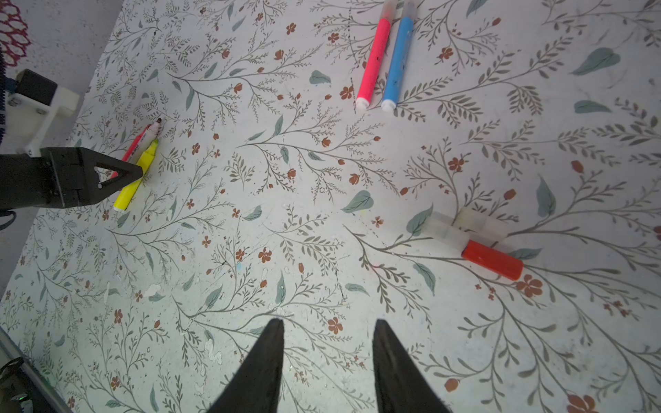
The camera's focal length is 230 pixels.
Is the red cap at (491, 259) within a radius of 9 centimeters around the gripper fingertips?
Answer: no
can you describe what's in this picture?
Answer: a surface covered in a pale cloth with a leafy, floral print has a few colorful markers lying on it, plus a clear item with a red end. dark gripper fingers poke in from the bottom edge, and another black gripper reaches in from the left near a couple of the markers.
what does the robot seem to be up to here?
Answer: probably picking up or sorting markers
